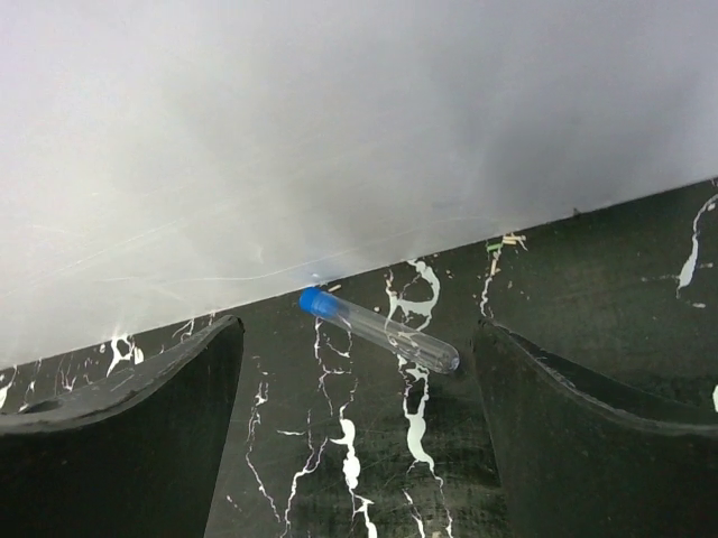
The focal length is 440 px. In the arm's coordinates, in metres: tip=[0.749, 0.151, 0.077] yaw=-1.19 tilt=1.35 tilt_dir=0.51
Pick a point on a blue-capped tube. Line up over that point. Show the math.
Blue-capped tube: pixel (415, 346)
Going straight down, the gripper lands at: (415, 360)
Offset right in the image ≈ 0.001 m
Offset up in the image ≈ 0.006 m
Image right, in the arm's axes = (cos(yaw), sin(yaw)) = (cos(-1.19), sin(-1.19)) = (0.372, -0.928)
Image up, in the arm's axes = (-sin(yaw), cos(yaw)) = (0.928, 0.372)
Move = offset right × image right + offset up × image up = 0.001 × (0.372, -0.928) + 0.006 × (0.928, 0.372) = (0.006, 0.001) m
Goal = tip + move = (0.749, 0.151) + (0.006, 0.001) = (0.755, 0.152) m
Distance to move = √(0.006² + 0.001²) = 0.006 m
Lined up before the move (within 0.02 m)? 0.006 < 0.02, so yes
